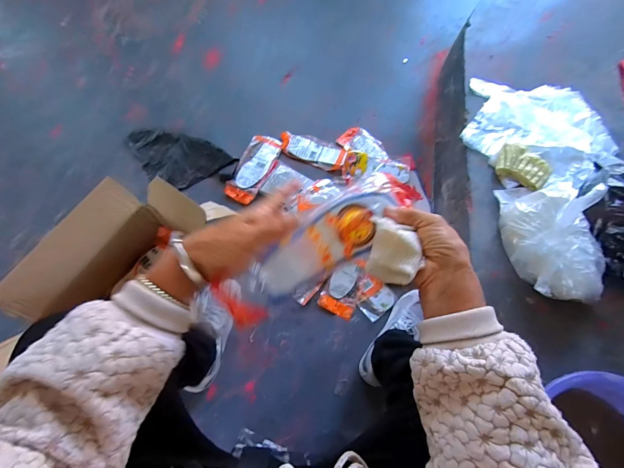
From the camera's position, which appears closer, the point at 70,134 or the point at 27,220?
the point at 27,220

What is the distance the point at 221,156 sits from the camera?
85.4cm

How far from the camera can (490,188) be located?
69.3 centimetres

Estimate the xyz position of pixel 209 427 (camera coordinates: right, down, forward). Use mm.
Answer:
(-223, 418, 667)

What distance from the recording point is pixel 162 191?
58.3 centimetres

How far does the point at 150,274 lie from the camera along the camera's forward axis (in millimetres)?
282

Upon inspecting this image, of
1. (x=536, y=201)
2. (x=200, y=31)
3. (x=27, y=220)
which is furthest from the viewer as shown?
(x=200, y=31)

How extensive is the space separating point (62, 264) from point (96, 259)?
1.99 inches

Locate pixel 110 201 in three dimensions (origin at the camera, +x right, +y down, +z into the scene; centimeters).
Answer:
(-37.7, -6.0, 57.5)

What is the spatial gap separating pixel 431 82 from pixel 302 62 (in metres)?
0.441

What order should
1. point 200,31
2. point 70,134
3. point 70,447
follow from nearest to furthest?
point 70,447 < point 70,134 < point 200,31

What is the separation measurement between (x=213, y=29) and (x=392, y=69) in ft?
2.026

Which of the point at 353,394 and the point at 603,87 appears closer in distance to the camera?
the point at 353,394

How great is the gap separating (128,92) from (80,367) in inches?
38.20

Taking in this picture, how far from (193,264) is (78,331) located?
9.8cm

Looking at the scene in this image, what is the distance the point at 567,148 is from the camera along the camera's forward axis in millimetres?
712

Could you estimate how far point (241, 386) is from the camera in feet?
2.285

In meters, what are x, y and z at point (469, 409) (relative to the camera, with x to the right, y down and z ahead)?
(0.130, 0.145, 0.254)

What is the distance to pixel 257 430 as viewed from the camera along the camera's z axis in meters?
0.668

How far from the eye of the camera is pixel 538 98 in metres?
0.781

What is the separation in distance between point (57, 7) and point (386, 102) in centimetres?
118.5

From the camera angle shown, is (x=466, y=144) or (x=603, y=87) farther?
(x=603, y=87)

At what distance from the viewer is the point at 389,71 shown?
3.429 feet
